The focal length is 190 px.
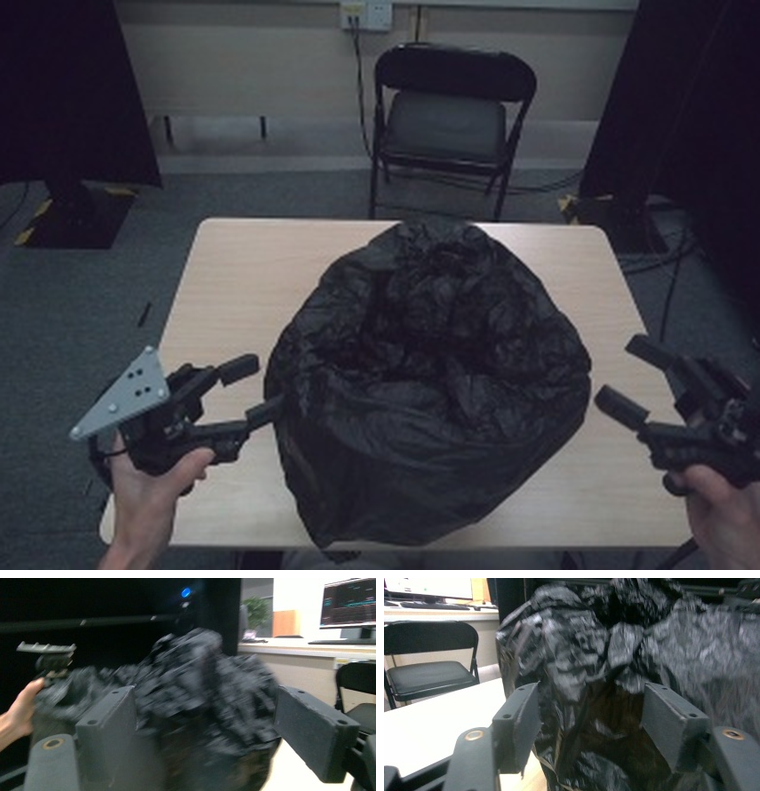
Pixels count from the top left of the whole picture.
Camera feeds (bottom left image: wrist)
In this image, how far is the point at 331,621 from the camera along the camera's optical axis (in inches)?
63.77

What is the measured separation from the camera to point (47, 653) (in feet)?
1.206

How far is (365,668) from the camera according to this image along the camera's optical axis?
0.876 m

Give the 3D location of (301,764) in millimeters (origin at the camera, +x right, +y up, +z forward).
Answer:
(275, -192, 460)

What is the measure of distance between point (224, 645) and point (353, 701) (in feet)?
3.239

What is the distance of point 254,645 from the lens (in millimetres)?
1875

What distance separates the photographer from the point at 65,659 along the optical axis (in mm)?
392

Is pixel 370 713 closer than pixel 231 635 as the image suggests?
Yes

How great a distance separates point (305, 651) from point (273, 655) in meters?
0.270

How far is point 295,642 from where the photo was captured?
5.743 ft

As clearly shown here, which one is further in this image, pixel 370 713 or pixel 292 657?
pixel 292 657

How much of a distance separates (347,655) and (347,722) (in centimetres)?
163.8

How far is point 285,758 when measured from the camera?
1.592 feet

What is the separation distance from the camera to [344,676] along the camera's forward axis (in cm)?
97.2

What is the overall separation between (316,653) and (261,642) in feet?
1.867

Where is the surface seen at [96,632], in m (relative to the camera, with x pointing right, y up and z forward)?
(-0.634, 0.358, 1.331)

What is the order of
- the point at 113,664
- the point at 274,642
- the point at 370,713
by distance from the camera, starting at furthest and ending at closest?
the point at 274,642 → the point at 113,664 → the point at 370,713

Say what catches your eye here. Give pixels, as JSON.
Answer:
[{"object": "bag", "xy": [200, 688]}]
